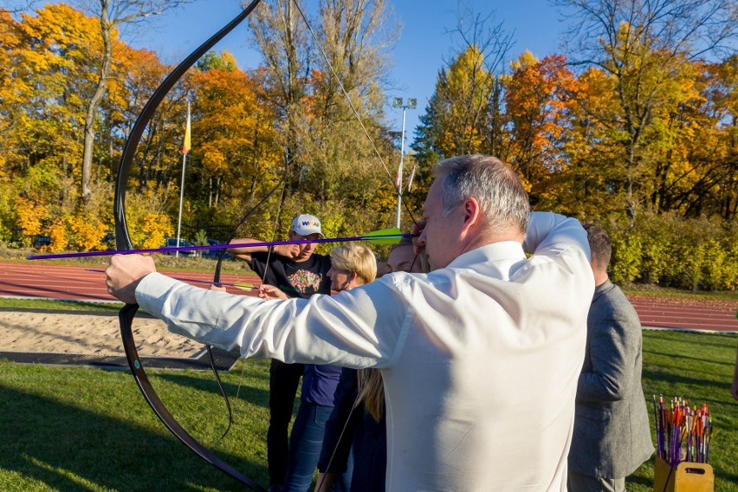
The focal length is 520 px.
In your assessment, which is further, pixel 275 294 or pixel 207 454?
pixel 275 294

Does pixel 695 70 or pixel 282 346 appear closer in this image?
pixel 282 346

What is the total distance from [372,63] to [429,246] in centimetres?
445

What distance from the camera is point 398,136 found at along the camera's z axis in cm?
1152

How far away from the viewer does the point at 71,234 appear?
20.6m

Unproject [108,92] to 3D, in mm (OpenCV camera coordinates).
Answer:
(-11718, -6922, 23328)

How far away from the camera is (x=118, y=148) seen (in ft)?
87.5

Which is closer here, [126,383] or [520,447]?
[520,447]

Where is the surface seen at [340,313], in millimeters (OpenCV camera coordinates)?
(-59, 142, 1082)

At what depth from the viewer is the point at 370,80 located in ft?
18.7

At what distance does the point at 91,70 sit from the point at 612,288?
26.7m

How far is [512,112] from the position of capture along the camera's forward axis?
26062 millimetres

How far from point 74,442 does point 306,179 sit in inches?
454

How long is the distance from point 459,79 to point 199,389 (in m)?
15.9

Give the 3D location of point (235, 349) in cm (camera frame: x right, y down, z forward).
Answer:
(-30, 23, 115)

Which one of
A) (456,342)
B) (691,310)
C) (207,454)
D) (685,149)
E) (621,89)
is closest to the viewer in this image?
(456,342)

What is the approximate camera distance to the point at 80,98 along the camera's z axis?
24484mm

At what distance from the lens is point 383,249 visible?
1356 cm

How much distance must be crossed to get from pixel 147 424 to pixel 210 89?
17.2 m

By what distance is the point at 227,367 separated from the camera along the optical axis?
20.6ft

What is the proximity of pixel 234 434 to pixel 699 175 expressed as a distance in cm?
3194

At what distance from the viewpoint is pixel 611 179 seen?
24.8m

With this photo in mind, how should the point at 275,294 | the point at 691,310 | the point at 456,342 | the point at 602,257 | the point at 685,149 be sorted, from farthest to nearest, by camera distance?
1. the point at 685,149
2. the point at 691,310
3. the point at 275,294
4. the point at 602,257
5. the point at 456,342
